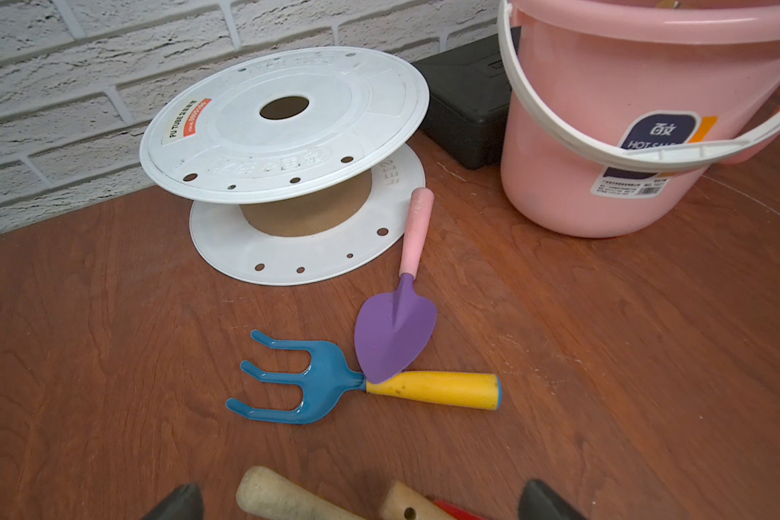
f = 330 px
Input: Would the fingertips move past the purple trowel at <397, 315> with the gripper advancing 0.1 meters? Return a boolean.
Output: false
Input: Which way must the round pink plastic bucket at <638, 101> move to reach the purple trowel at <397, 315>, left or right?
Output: left
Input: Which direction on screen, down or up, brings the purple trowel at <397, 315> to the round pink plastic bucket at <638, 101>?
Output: up
